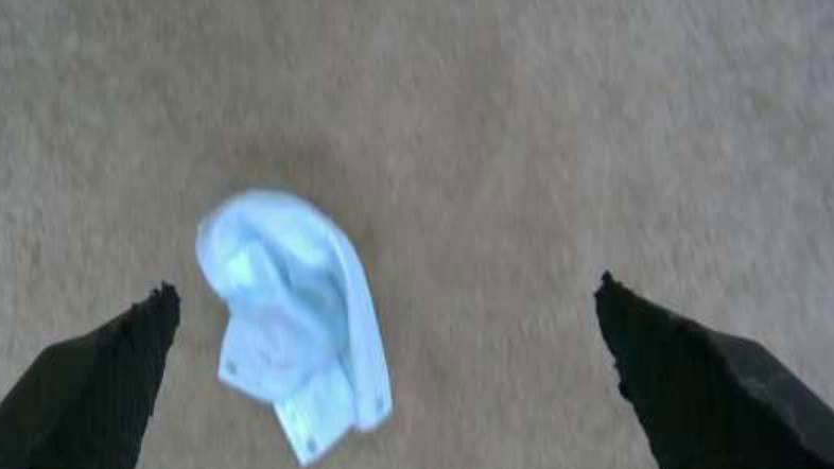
[INFO] width (the blue mask at <296, 320>): 8.6 cm
[INFO] distance camera to the blue mask at <296, 320>: 27.4 cm
